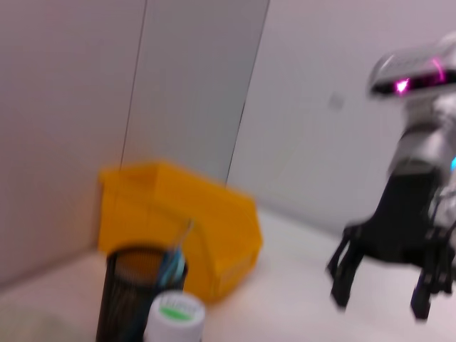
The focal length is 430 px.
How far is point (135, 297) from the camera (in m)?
0.41
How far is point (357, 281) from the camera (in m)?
0.80
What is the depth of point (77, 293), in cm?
58.9
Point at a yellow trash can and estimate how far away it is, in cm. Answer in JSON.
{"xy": [151, 199], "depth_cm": 57.2}
